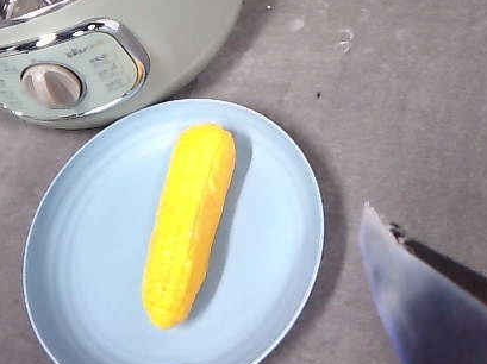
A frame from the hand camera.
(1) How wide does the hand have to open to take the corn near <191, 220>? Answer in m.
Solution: 0.038 m, roughly.
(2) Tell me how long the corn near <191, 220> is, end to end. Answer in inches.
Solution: close to 5.2 in
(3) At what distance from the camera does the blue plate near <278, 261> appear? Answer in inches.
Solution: The depth is 12.7 in.
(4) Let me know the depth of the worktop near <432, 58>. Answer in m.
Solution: Estimated at 0.367 m.
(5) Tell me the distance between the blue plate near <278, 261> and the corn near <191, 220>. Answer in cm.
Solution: 5.8 cm
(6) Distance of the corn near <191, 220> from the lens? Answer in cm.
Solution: Roughly 32.1 cm from the viewpoint.
